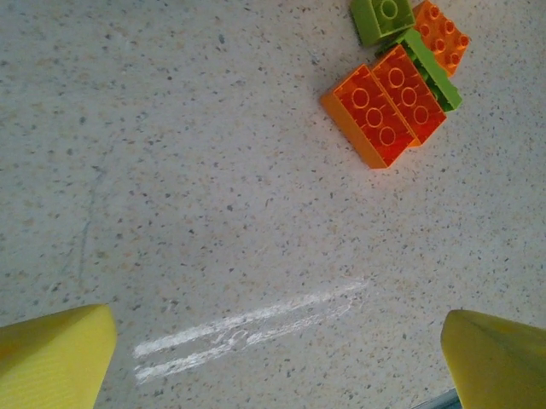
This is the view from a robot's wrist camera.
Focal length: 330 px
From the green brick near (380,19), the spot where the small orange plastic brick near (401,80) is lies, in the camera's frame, 16 mm to the right, 40 mm down and 4 mm forward.
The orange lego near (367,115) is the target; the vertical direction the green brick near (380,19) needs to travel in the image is down.
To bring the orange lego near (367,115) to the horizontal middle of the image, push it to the left.
